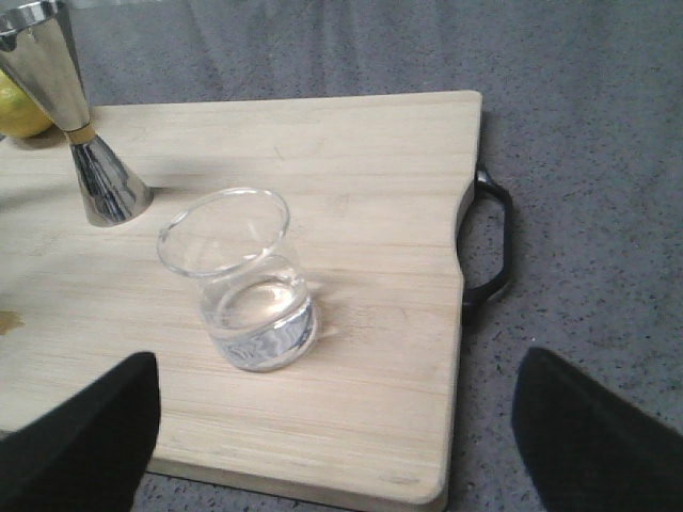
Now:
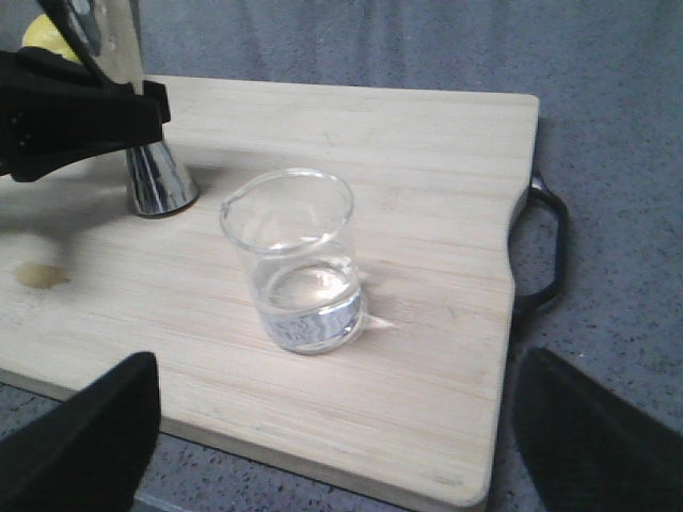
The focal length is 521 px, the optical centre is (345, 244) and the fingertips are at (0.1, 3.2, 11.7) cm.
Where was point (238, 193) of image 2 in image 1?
[176, 219]
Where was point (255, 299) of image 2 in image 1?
[205, 323]
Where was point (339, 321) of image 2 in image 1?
[292, 334]
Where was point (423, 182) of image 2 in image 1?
[371, 187]
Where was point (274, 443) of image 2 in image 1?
[233, 464]
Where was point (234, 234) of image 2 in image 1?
[173, 262]
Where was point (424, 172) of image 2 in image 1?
[372, 176]
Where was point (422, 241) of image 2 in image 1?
[372, 245]
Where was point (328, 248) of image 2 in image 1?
[273, 262]
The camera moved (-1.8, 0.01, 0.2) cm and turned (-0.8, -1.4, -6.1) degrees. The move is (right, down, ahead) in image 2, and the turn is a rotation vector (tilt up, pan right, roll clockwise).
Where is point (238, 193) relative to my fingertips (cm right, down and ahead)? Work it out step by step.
Match in image 1: (176, 219)
Lens distortion: small
With the camera's turn undone = (176, 219) rotated by (0.8, 1.4, 6.1) degrees = (194, 195)
Disparity in x = 194 − 238 = -44 px
Pixels from centre = 194 − 345 = -151 px
Depth = (focal length × move right − pixels from centre × move ahead) / disparity = (521 × (-1.8) − (-151) × 0.2) / (-44) = (-937.8 − (-30.2)) / (-44) = -907.6 / (-44) = 20.6 cm
Right of the camera = (x − centre x) × depth / focal length = (238 − 345) × 20.6 / 521 = -4.2 cm
Down from the camera = (y − centre y) × depth / focal length = (193 − 244) × 20.6 / 521 = -2.0 cm
From the fingertips = (right, down, depth) − fingertips = (-4.2, -2.0, 20.6) − (0.1, 3.2, 11.7) = (-4.3, -5.2, 8.9) cm
Would closing now pinch that exact spot? no
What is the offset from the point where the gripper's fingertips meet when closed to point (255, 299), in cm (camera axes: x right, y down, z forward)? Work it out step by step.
Match in image 1: (205, 323)
Lens distortion: small
With the camera's turn undone = (205, 323) rotated by (0.8, 1.4, 6.1) degrees = (212, 301)
Disparity in x = 212 − 255 = -43 px
Pixels from centre = 212 − 345 = -133 px
Depth = (focal length × move right − pixels from centre × move ahead) / disparity = (521 × (-1.8) − (-133) × 0.2) / (-43) = (-937.8 − (-26.6)) / (-43) = -911.2 / (-43) = 21.2 cm
Right of the camera = (x − centre x) × depth / focal length = (255 − 345) × 21.2 / 521 = -3.7 cm
Down from the camera = (y − centre y) × depth / focal length = (299 − 244) × 21.2 / 521 = 2.2 cm
From the fingertips = (right, down, depth) − fingertips = (-3.7, 2.2, 21.2) − (0.1, 3.2, 11.7) = (-3.8, -1.0, 9.5) cm
Would closing now pinch that exact spot? no
